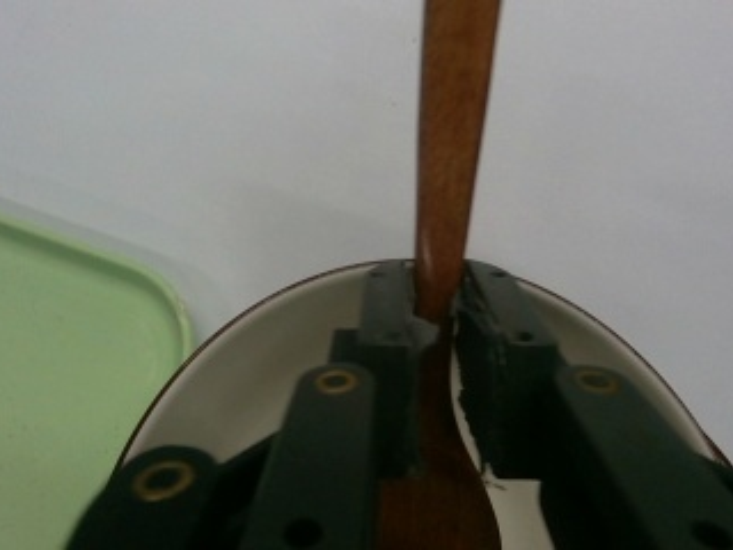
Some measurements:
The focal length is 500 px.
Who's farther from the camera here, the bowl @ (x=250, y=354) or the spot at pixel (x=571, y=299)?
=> Between the bowl @ (x=250, y=354) and the spot at pixel (x=571, y=299), the object deeper in the scene is the spot at pixel (x=571, y=299).
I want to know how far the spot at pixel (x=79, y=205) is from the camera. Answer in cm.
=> The depth of the spot at pixel (x=79, y=205) is 19.3 centimetres.
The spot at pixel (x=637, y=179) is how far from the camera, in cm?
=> The spot at pixel (x=637, y=179) appears at a camera distance of 19.7 centimetres.
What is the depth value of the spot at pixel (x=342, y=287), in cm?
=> The spot at pixel (x=342, y=287) has a depth from the camera of 8.9 centimetres.
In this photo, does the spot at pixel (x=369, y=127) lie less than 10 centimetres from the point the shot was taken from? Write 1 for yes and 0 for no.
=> 0
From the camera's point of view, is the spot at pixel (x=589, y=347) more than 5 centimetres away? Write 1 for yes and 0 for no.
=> 1
